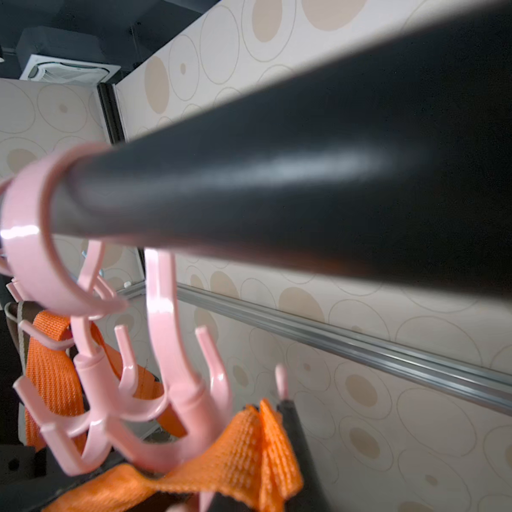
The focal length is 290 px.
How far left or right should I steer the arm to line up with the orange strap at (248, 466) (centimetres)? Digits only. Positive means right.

-0.5

